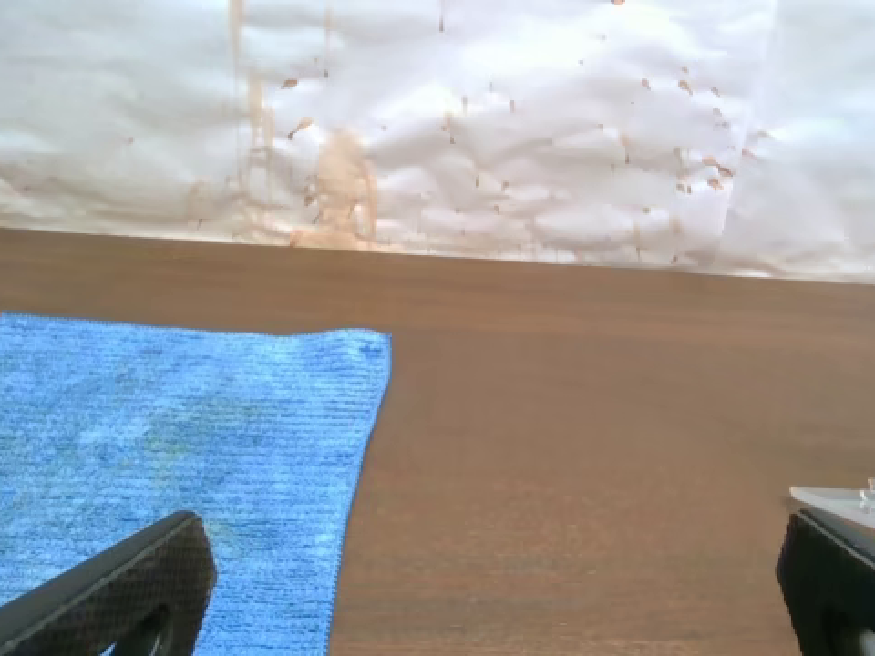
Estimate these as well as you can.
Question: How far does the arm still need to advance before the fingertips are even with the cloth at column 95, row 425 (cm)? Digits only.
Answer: 20.6

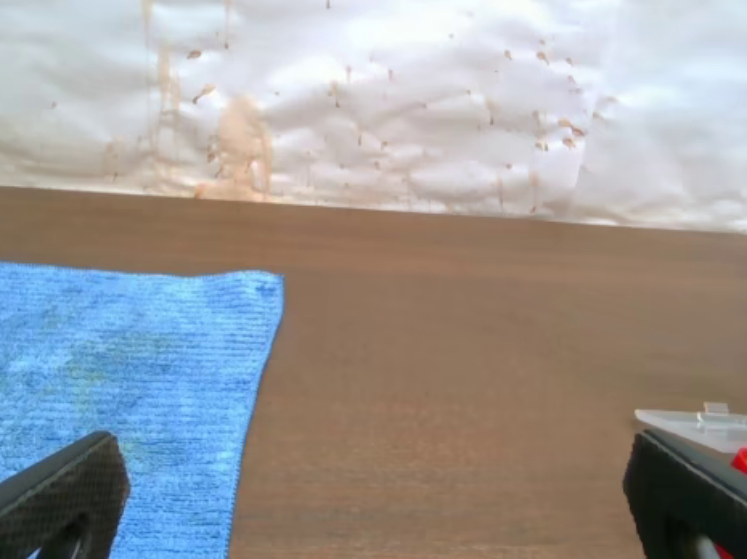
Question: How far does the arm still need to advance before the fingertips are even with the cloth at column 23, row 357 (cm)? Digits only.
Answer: 20.4

